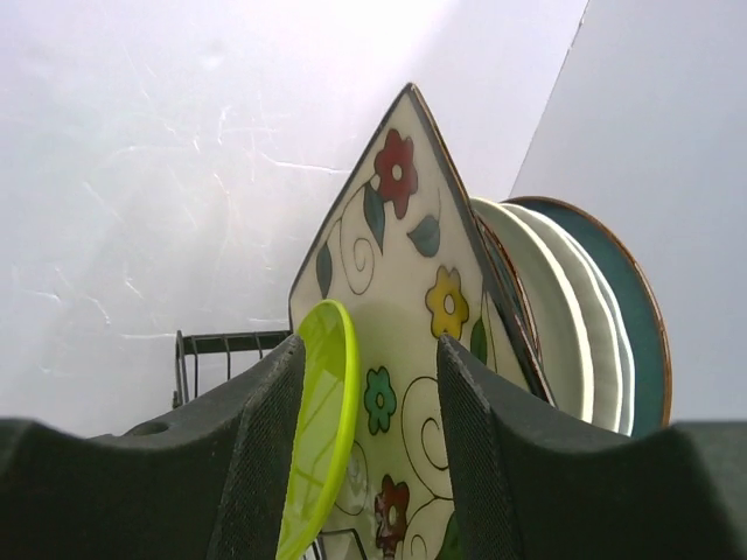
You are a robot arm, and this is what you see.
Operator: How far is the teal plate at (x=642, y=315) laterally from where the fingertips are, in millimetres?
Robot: 137 millimetres to the right
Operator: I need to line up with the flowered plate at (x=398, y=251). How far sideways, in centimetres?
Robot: 1.4 centimetres to the right
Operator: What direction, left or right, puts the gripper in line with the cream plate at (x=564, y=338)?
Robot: Right
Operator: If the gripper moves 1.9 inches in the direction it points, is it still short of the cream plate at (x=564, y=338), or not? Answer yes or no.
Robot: No
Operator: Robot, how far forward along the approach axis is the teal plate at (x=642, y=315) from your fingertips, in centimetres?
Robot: Roughly 5.5 centimetres
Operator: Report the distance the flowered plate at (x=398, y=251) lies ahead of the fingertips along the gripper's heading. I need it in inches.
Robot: Roughly 3.4 inches
